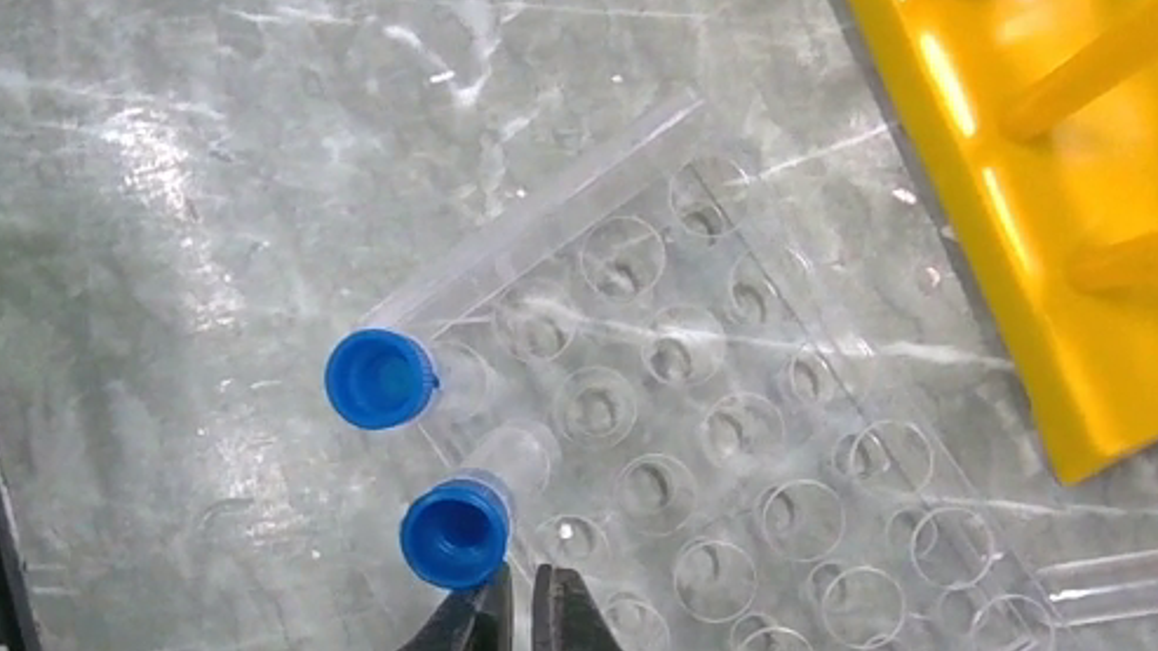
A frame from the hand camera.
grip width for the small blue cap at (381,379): 0.6 inches
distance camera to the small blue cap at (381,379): 5.2 inches
